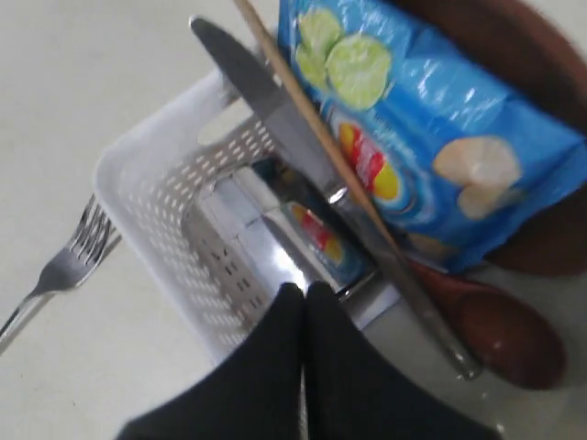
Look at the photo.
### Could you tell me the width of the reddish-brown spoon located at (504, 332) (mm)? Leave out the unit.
30

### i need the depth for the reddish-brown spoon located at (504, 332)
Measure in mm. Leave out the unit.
207

